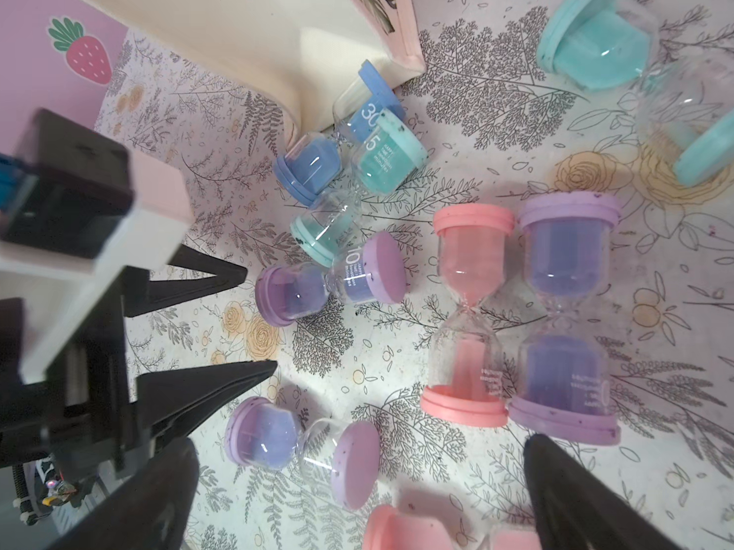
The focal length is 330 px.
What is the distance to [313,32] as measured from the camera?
0.240 meters

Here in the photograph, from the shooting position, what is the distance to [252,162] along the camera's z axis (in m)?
0.327

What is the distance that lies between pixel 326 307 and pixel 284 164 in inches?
4.19

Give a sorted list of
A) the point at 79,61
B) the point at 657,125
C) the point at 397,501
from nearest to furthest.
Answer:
1. the point at 657,125
2. the point at 397,501
3. the point at 79,61

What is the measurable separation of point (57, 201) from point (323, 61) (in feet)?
0.721

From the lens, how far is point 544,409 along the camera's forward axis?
0.480 feet

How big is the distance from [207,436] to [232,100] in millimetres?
322

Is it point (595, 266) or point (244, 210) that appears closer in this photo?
point (595, 266)

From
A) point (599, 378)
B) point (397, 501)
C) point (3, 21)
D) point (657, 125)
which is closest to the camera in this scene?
point (599, 378)

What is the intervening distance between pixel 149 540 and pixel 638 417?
7.85 inches

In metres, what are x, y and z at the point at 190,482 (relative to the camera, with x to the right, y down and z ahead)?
(-0.050, 0.055, 0.093)

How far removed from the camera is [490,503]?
18.6 cm

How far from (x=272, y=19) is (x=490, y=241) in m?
0.206

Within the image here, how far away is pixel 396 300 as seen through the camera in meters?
0.208

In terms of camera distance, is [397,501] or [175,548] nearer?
[175,548]

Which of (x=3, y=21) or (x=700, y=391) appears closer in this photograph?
(x=700, y=391)

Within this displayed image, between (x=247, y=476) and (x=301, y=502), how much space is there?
0.056 m

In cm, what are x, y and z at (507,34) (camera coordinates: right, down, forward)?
(9.3, -15.0, 22.2)

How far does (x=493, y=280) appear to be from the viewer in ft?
0.579

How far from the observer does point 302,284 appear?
23.6 cm

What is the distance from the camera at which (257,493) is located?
26.1 cm

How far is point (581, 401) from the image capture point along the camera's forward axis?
0.473 ft

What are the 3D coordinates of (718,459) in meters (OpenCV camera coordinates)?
(0.151, 0.074, 0.148)
